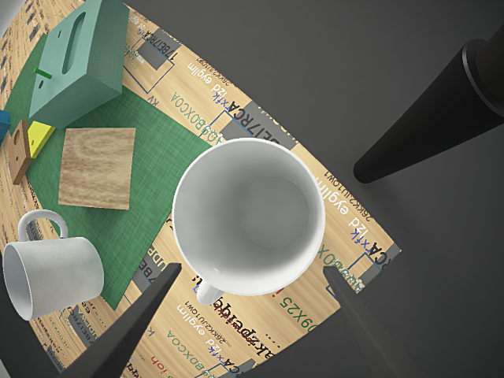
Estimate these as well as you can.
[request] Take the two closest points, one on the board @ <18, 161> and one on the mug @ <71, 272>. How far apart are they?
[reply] Around 0.172 m.
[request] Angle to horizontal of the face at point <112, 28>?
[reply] Around 90°.
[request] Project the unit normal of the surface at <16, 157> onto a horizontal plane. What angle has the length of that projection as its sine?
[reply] Around 1°.
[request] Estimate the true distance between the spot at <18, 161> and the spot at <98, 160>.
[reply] Around 0.247 m.
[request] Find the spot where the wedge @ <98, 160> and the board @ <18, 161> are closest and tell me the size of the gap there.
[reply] Around 0.165 m.
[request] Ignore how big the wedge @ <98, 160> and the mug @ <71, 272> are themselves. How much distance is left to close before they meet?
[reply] Around 0.012 m.
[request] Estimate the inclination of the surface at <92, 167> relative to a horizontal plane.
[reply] Around 24°.
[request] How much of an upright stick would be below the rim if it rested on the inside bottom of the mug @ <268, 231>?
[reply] Around 0.091 m.
